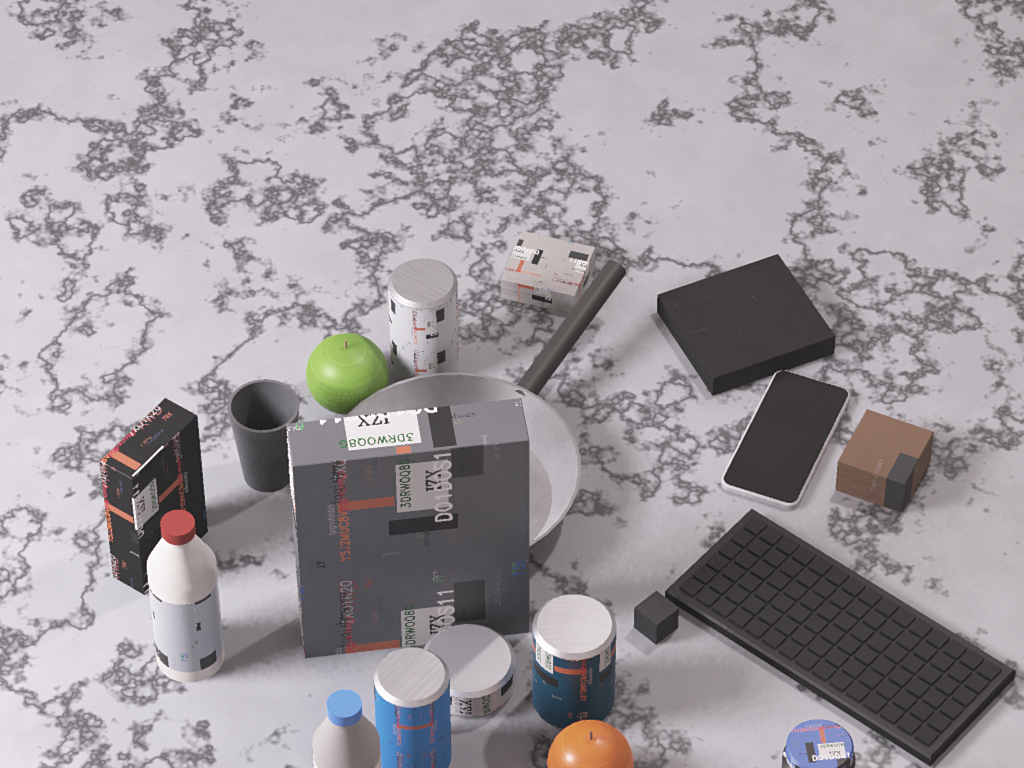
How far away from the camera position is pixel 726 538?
12.504 feet

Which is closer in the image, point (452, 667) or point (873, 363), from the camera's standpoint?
point (452, 667)

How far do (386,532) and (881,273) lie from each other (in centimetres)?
68.9

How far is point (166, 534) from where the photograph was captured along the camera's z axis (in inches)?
141.44

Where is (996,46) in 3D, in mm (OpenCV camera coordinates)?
(504, -351, 4277)

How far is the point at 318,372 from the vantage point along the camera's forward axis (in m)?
3.892

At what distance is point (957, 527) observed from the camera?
151.09 inches

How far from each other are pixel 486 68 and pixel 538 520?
0.619 metres

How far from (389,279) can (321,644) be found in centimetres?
37.8

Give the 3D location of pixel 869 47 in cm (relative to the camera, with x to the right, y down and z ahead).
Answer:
(37.2, -35.0, 427.7)

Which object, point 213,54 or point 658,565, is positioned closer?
point 658,565

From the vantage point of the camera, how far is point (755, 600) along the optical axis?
12.328 ft

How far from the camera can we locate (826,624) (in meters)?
3.738

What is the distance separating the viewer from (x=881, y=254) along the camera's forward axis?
13.372 feet

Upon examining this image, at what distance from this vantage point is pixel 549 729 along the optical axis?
3680 millimetres

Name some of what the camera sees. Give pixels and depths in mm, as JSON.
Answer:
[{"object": "box", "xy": [410, 525], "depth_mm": 3618}, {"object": "can", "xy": [413, 709], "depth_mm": 3551}]

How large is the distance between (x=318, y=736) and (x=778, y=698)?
17.69 inches

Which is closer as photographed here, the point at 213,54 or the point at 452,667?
the point at 452,667
